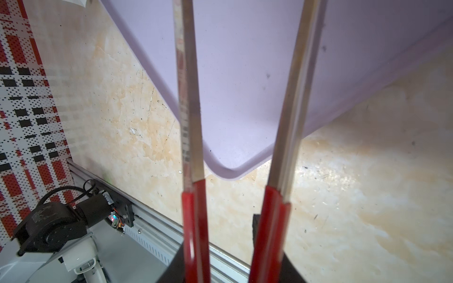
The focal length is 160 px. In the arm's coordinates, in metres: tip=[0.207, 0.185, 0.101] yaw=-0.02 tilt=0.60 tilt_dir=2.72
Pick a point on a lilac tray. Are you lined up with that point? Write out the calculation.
Lilac tray: pixel (379, 36)
Where the gripper would land, going straight down: (273, 170)
Gap right in the image ≈ 0.067 m
Gap up in the image ≈ 0.107 m
Image right, in the arm's axes = (cos(yaw), sin(yaw)) = (cos(-0.02), sin(-0.02)) = (1.000, -0.020)
Image up, in the arm's axes = (-sin(yaw), cos(yaw)) = (0.020, 1.000)
Move = gap right × image right + gap up × image up = 0.067 × (1.000, -0.020) + 0.107 × (0.020, 1.000) = (0.069, 0.106) m
Target = tip + move = (0.207, 0.185) + (0.069, 0.106) = (0.276, 0.291) m
Length of the move = √(0.069² + 0.106²) = 0.126 m
Lined up (within 0.02 m)? 0.126 ≥ 0.02, so no
